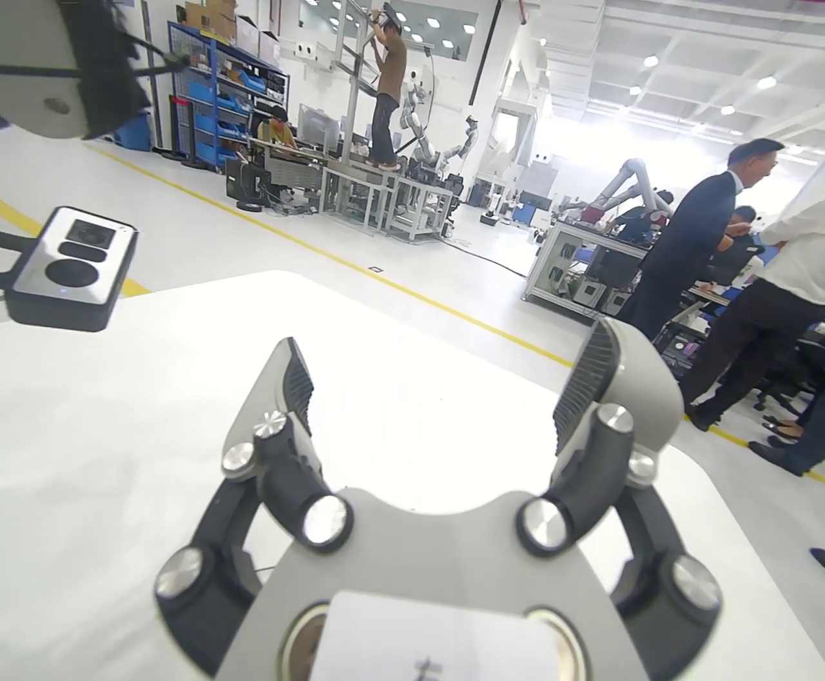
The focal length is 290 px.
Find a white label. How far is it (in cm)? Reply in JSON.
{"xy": [374, 637], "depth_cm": 4.2}
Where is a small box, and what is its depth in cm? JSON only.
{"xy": [247, 31], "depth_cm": 377.8}
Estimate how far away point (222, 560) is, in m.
0.061
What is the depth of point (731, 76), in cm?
436.3
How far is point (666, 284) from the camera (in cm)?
189.2
